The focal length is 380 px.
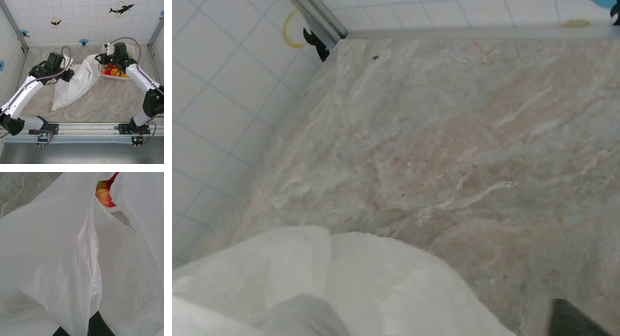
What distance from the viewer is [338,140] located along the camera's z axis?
59.5 centimetres

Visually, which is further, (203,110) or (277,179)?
(203,110)

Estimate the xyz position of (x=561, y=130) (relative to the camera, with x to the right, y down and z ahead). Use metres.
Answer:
(0.171, -0.039, 0.377)

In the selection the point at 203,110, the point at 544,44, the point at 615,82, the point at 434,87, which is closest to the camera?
the point at 615,82

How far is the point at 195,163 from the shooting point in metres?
0.703

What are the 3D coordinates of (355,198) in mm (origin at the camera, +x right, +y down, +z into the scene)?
(-52, 40, 505)

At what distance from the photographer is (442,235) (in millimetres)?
396

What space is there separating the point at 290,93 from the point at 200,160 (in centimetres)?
21.4

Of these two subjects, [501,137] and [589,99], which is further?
[501,137]

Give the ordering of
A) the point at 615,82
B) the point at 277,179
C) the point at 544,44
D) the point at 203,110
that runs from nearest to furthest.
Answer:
the point at 615,82 < the point at 544,44 < the point at 277,179 < the point at 203,110

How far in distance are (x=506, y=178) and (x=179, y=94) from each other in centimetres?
56.7

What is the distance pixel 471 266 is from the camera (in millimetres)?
358

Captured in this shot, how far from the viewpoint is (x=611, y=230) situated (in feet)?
0.983

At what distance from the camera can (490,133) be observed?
0.430 meters

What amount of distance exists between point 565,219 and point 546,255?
0.037 meters

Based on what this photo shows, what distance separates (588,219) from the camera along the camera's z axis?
31.5cm

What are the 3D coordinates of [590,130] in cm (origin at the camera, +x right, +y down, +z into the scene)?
(19.3, -3.7, 35.8)

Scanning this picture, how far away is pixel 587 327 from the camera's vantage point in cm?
7.0

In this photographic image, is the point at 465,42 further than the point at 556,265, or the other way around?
the point at 465,42

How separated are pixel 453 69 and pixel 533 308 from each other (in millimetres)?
342

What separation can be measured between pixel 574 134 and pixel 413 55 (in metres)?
0.312

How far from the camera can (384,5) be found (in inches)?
26.01

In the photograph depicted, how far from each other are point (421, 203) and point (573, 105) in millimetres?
198
